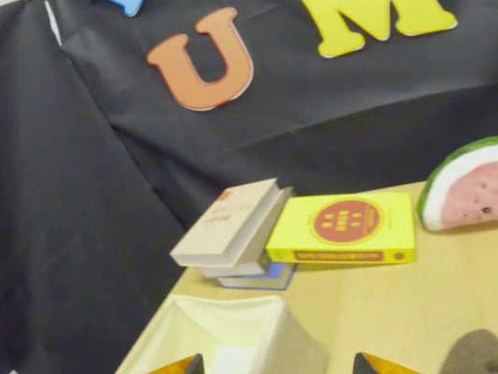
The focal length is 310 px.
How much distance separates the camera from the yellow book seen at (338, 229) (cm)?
55.4 centimetres.

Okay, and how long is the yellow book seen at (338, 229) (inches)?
10.5 inches.

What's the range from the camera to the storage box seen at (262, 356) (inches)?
10.4 inches.

